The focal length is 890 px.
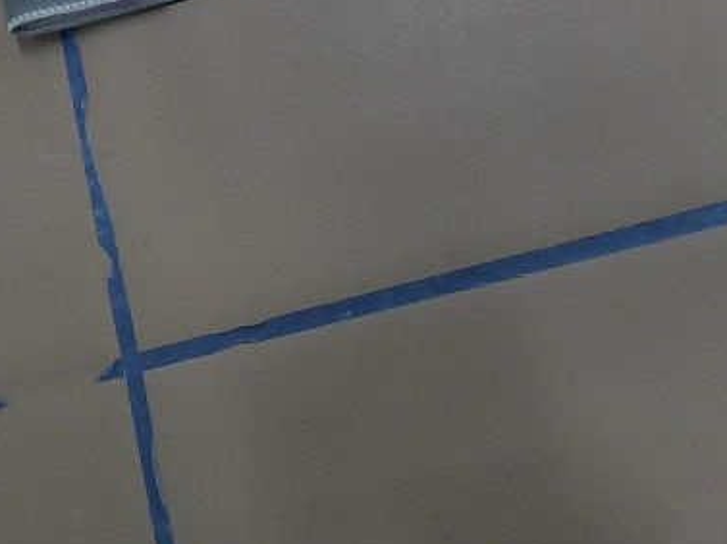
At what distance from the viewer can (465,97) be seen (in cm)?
41.9

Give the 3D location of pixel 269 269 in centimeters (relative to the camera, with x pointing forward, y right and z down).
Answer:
(43.4, -4.6, -0.1)

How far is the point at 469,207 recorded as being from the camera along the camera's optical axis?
417 millimetres

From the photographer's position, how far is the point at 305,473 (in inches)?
16.81

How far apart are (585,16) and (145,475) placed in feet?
1.00

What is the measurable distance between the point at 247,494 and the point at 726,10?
31.1 cm

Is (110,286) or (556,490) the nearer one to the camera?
(556,490)

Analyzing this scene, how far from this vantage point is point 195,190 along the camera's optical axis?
44.2 cm

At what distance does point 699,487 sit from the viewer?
0.40m

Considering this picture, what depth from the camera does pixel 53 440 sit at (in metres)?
0.45

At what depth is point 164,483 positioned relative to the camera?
44.0cm

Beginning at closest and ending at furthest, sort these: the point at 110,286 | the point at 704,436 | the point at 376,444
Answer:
the point at 704,436, the point at 376,444, the point at 110,286

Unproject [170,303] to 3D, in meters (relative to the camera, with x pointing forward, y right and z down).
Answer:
(0.443, -0.096, 0.016)

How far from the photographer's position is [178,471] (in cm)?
43.9

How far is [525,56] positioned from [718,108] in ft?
0.28

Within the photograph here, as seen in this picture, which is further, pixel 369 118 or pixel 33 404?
pixel 33 404

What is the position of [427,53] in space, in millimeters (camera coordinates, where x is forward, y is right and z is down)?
(423, 31, -105)

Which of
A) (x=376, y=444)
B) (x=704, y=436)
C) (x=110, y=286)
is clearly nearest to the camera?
(x=704, y=436)

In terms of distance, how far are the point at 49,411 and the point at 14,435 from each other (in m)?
0.02

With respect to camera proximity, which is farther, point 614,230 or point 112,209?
point 112,209

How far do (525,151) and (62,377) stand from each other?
0.26 metres

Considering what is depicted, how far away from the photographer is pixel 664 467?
1.307 feet

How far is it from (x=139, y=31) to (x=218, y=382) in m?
0.18
